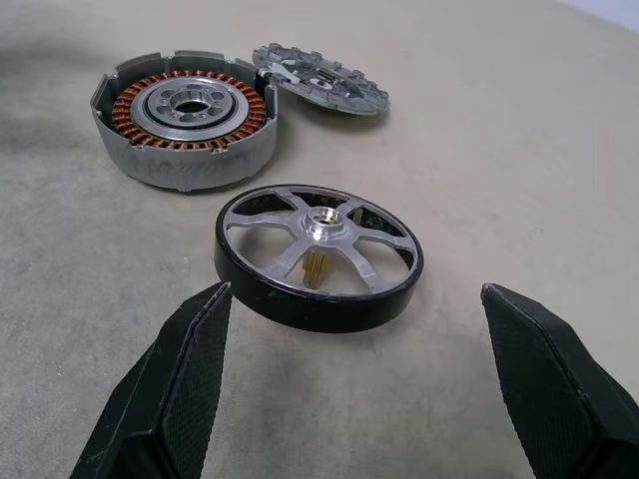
- Which is farther from the spot the photo was taken from, the surface at 336,165 or the surface at 234,382?
(A) the surface at 336,165
(B) the surface at 234,382
- A
- camera to the rotor at 317,253 distance pls
(A) 5.8 inches
(B) 12.5 inches
- A
- Camera-to-surface at 49,330 range?
(A) 0.7 inches
(B) 5.3 inches
(C) 1.3 inches
(D) 2.6 inches
- B
- Which one is more in the foreground, the surface at 292,65 or the surface at 503,229?
(A) the surface at 292,65
(B) the surface at 503,229
- B
- Checking: how far is the surface at 378,124 from my camera right now?
(A) 10.1 inches
(B) 23.2 inches
(C) 15.3 inches
(D) 6.7 inches
- A
- What's the camera depth reading for the surface at 220,59?
(A) 18.0 inches
(B) 76.3 inches
(C) 8.8 inches
(D) 37.1 inches
- C
- Now find how far the rotor at 317,253 is from the surface at 220,59.
(A) 4.0 inches
(B) 5.6 inches
- B
